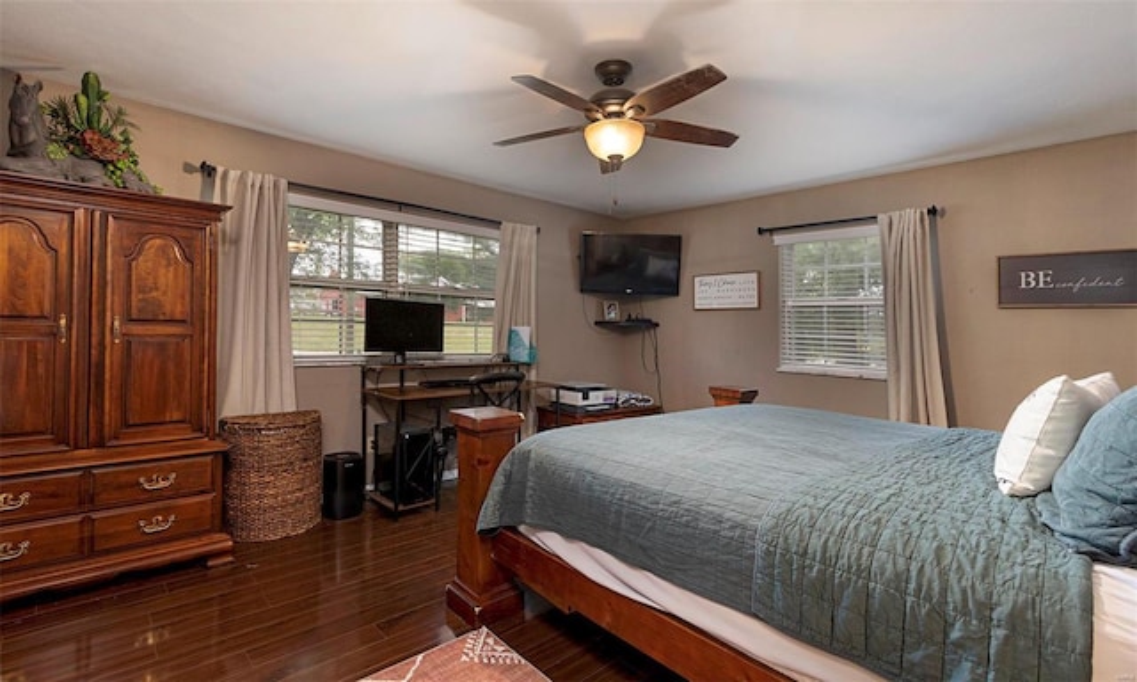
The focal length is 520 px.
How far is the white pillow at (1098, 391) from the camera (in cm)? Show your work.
Edges: (1086, 391), (1113, 373)
True size ~ 9.7 cm
Size in pixels = sqrt((1113 - 1086)**2 + (391 - 373)**2) = 32 px
Distance from the camera = focal length * true size / size in pixels = 520 * 9.7 / 32 = 157.6 cm
